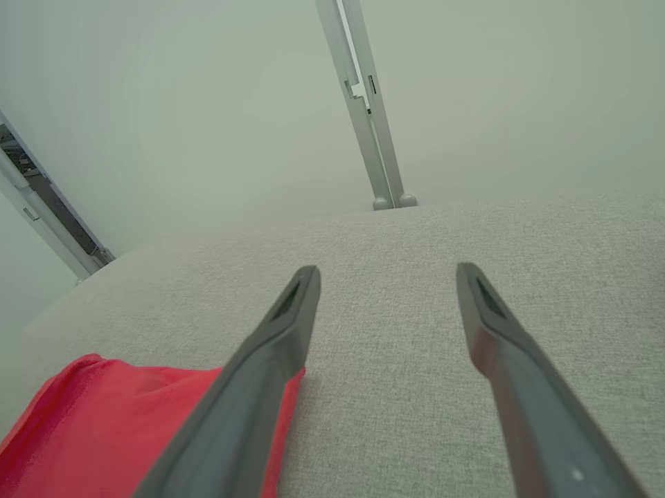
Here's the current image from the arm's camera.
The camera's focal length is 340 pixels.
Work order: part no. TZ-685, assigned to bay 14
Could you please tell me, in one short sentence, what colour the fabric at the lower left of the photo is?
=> The fabric is red.
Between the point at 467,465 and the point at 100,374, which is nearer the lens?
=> point at 467,465
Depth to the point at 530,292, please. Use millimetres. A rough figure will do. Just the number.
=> 249
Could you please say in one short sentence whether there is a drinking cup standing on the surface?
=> No, there is no drinking cup on the surface.
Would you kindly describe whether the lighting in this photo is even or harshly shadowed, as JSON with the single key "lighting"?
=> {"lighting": "even"}
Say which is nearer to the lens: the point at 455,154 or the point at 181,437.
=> point at 181,437
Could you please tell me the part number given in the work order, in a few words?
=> Part no. TZ-685
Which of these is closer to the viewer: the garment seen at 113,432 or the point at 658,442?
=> point at 658,442
